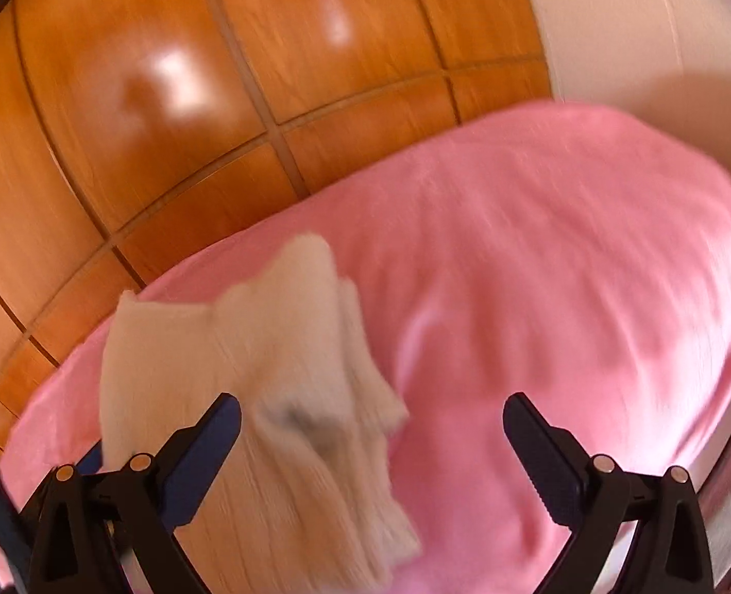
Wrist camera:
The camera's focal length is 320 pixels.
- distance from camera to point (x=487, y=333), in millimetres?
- 208 mm.
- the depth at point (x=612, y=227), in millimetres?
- 237 mm.
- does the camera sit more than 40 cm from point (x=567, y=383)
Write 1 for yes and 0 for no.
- 0
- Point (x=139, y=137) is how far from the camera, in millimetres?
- 408 mm.
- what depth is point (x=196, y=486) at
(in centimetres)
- 7.0 cm.
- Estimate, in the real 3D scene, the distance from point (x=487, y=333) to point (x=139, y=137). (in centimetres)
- 61.4 cm.
